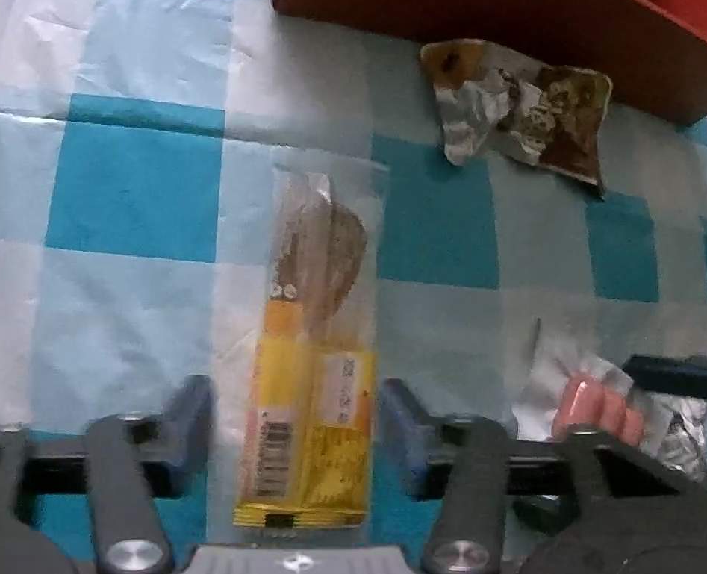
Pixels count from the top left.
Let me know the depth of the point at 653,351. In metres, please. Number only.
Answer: 0.247
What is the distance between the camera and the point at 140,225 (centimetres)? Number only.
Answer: 16.4
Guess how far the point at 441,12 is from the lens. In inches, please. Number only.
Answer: 8.2
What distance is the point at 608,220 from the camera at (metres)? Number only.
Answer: 0.251
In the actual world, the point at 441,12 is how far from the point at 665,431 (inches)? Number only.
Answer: 8.5
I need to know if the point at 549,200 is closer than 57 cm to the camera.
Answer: yes
